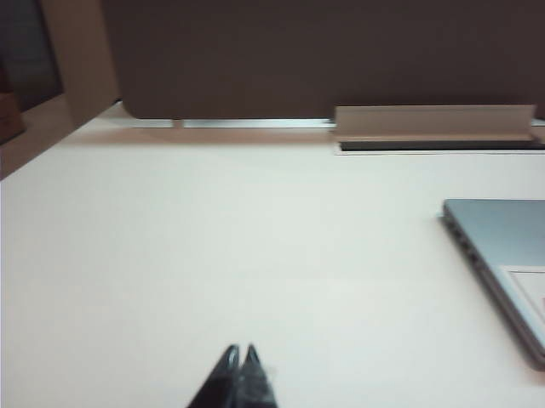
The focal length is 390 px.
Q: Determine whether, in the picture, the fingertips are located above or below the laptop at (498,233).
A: below
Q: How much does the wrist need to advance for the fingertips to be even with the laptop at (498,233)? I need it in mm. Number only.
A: 270
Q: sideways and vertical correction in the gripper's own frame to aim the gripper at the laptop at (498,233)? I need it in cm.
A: 22.9 right and 13.8 down
